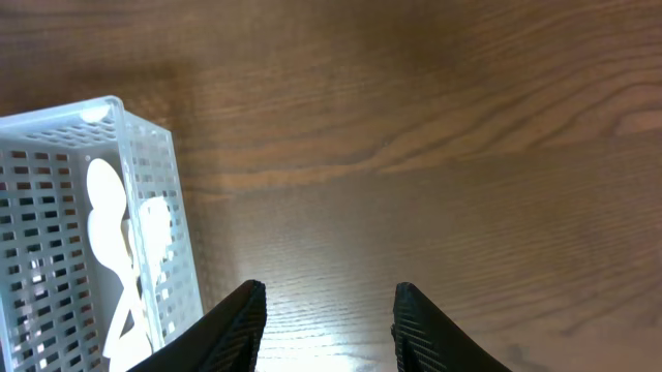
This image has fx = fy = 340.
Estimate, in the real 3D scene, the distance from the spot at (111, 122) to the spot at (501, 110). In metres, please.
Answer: About 0.347 m.
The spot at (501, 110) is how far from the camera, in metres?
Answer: About 0.315 m.
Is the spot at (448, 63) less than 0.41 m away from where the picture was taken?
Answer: Yes.
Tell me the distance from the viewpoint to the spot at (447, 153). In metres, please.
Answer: About 0.318 m.
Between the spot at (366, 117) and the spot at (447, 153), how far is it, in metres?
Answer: About 0.084 m.
